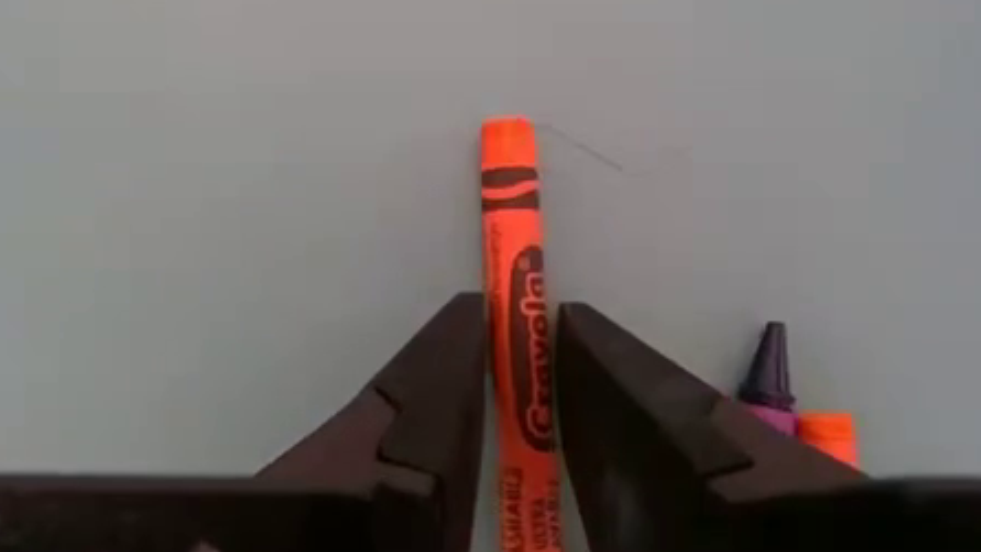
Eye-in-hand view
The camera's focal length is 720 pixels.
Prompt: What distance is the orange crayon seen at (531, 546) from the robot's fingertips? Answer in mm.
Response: approx 30mm

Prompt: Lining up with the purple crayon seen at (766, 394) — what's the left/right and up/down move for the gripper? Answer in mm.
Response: Go 34mm right and 5mm down.

